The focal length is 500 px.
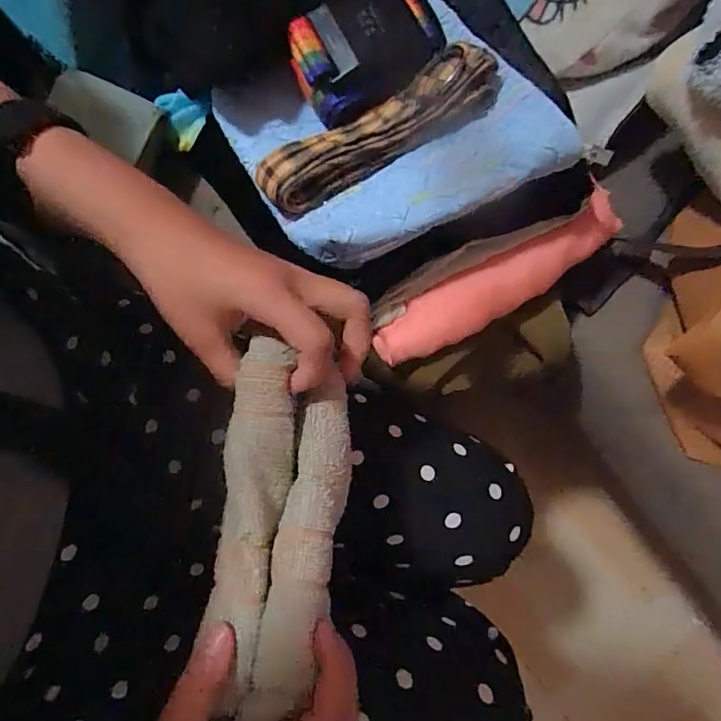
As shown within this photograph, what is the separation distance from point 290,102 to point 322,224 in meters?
0.136

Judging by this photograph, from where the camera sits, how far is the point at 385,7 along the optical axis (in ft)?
1.174

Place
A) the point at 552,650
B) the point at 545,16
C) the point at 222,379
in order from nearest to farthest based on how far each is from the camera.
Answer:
the point at 222,379
the point at 545,16
the point at 552,650

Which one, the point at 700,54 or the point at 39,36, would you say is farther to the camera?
the point at 39,36

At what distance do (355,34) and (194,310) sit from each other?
0.241 m

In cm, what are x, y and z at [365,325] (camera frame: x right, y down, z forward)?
(0.3, -1.9, 27.0)

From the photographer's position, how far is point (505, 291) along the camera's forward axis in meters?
0.373

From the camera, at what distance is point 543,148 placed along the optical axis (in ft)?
1.070

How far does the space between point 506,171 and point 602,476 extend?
23.31 inches

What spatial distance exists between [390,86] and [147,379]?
0.269 m

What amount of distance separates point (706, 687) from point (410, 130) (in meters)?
0.952

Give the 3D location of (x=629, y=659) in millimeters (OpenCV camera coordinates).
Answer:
(414, 460, 763)

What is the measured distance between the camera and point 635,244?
45.4cm

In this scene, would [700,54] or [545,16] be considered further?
[545,16]

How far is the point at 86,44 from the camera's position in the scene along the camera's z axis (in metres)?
0.405

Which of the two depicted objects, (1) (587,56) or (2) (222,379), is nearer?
(2) (222,379)

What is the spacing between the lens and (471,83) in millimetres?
336

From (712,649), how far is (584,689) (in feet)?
0.752

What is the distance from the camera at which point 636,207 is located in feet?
1.501

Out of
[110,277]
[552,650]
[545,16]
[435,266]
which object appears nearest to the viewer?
[110,277]

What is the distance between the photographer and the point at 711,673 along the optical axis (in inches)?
30.77

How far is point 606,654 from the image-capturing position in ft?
2.470

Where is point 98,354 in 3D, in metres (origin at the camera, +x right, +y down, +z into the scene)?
(-0.173, -0.004, 0.328)
